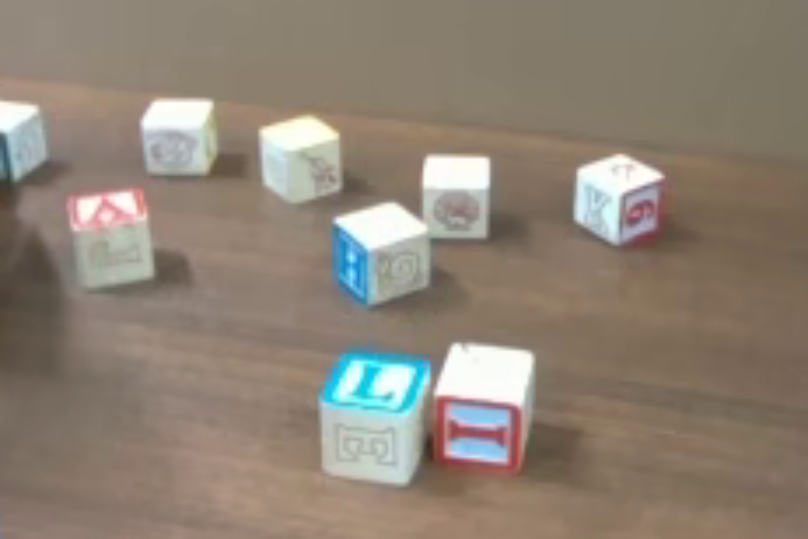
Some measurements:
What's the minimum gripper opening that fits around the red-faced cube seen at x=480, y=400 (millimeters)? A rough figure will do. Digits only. 31
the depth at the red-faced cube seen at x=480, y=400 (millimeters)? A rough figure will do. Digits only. 376
